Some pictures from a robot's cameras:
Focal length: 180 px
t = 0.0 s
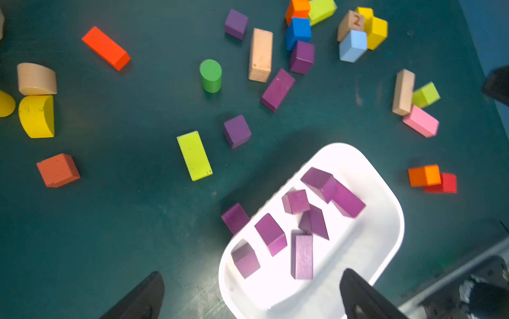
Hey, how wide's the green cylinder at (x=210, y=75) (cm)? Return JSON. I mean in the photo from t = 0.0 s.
{"result_cm": 2.7}
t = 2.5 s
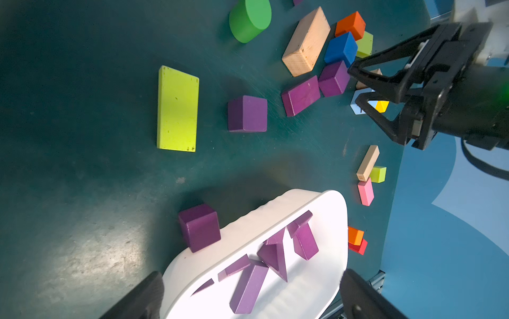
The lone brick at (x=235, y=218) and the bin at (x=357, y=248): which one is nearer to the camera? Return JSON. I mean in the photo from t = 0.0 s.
{"result": "lone brick"}
